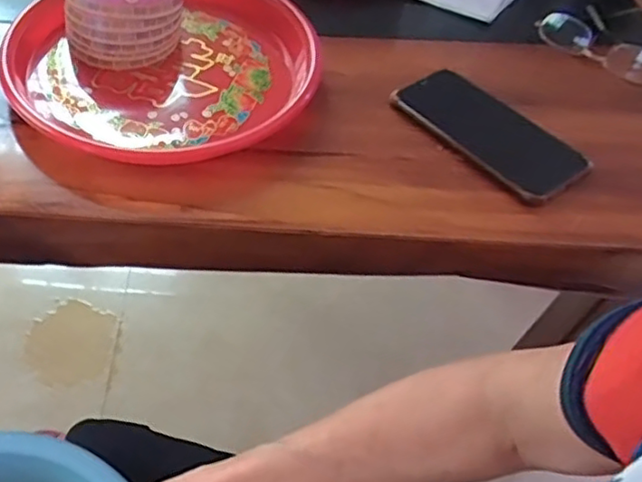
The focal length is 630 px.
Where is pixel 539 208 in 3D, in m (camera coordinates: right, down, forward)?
(0.164, -0.028, 0.560)

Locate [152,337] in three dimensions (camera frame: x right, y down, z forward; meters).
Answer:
(-0.320, 0.184, 1.179)

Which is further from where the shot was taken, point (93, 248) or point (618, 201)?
point (618, 201)

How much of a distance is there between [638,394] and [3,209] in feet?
1.350

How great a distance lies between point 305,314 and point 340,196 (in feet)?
2.476

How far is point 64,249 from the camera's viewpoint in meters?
0.495

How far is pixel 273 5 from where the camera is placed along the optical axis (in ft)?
2.135

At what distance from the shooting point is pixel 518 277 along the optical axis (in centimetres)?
59.1

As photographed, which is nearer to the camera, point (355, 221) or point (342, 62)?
point (355, 221)

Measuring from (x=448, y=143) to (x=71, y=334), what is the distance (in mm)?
882

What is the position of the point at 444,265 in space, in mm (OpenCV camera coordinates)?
(93, 18, 558)

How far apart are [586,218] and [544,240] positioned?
0.043 meters

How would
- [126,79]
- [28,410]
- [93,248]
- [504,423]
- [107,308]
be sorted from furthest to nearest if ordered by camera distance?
[107,308] → [28,410] → [126,79] → [93,248] → [504,423]

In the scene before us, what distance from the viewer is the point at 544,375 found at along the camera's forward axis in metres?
0.419

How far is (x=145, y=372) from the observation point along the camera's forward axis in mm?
1138

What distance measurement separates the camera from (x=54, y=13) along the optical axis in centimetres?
57.7

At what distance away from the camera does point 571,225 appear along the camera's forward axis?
1.820 ft

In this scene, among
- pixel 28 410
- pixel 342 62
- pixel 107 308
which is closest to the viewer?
pixel 342 62

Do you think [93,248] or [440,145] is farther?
[440,145]

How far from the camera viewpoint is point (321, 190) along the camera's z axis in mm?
529

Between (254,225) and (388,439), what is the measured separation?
17.5cm

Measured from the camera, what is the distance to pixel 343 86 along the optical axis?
0.626 metres

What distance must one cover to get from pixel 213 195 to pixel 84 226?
0.106m
